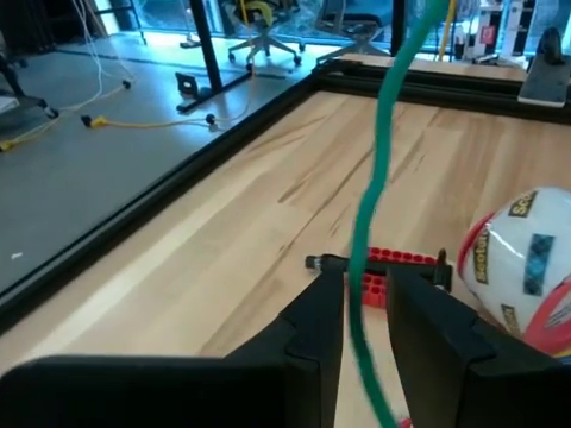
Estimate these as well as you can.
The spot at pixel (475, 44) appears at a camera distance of 2.83 meters.
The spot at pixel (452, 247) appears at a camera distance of 0.30 meters.
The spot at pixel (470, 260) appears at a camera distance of 0.21 meters.
